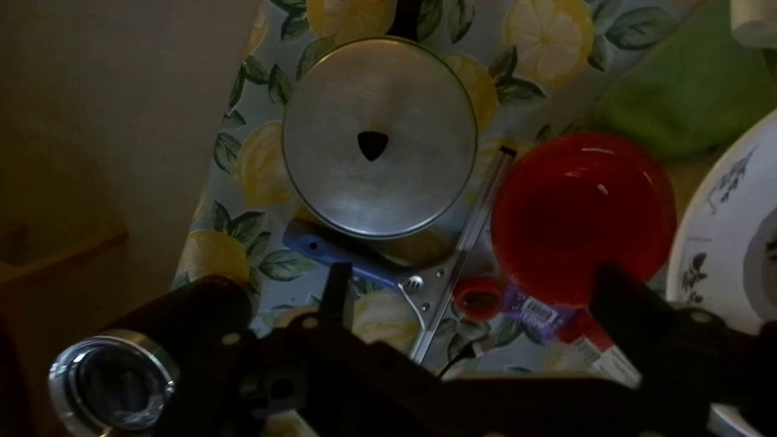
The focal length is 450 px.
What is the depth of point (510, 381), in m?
0.096
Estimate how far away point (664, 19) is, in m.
0.373
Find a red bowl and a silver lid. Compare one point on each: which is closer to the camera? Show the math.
Red bowl: pixel (583, 219), depth ≈ 40.6 cm
Silver lid: pixel (388, 188), depth ≈ 31.8 cm
Comparison: 31.8 < 40.6
Closer: silver lid
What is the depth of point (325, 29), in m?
0.404
